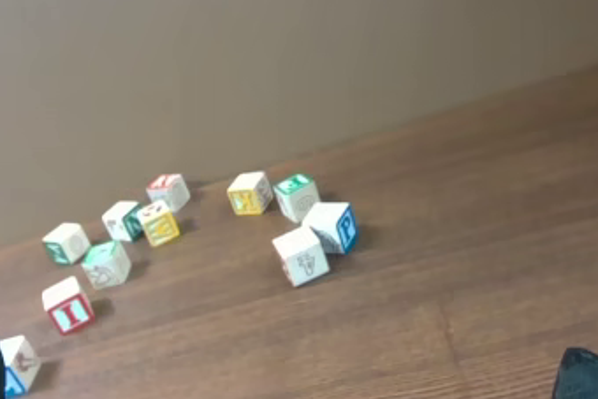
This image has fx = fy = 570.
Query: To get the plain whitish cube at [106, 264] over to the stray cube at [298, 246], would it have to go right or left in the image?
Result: Right
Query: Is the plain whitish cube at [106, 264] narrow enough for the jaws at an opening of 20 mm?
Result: No
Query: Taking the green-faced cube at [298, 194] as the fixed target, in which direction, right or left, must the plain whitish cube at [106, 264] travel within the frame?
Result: Right
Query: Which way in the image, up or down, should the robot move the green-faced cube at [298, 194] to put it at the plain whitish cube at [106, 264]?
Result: Down
